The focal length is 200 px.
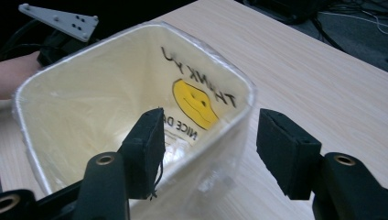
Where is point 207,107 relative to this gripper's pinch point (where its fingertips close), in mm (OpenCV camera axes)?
(8, -10, 116)

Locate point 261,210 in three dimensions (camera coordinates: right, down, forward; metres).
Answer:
(0.080, 0.119, 0.235)

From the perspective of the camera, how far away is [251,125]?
1.002 ft

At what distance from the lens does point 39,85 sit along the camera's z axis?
182 millimetres

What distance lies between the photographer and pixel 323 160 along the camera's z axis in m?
0.067

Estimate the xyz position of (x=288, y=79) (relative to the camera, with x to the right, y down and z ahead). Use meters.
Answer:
(0.170, -0.053, 0.359)

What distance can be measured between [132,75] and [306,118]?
0.873 feet

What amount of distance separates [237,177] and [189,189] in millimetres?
125

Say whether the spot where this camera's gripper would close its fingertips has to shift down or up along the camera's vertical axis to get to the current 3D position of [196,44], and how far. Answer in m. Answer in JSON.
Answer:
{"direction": "up", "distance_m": 0.070}

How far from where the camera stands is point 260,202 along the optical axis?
9.47 inches

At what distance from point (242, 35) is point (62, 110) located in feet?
1.245

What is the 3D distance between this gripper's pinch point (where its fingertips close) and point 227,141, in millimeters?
46

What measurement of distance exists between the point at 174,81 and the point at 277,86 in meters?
0.195

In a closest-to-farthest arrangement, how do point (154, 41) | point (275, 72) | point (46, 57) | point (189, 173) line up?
point (189, 173), point (154, 41), point (46, 57), point (275, 72)

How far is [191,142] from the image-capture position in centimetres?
28.4

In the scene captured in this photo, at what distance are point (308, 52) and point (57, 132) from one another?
1.451ft

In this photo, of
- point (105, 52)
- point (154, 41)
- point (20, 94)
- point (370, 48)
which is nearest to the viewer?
point (20, 94)

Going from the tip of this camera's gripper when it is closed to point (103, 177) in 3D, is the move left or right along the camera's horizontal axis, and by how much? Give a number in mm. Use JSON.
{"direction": "left", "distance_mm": 35}

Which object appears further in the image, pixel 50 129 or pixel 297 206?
pixel 297 206

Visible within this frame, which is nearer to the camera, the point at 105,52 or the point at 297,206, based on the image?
the point at 105,52

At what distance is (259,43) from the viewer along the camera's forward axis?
16.78 inches

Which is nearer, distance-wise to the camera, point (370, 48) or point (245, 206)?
point (245, 206)

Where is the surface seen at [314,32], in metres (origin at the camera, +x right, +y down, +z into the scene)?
(0.942, -0.603, 1.542)

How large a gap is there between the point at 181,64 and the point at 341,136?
0.253 metres

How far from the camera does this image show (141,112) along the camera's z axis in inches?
11.67

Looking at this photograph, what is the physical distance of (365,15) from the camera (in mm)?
1651

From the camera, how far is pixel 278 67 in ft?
1.247
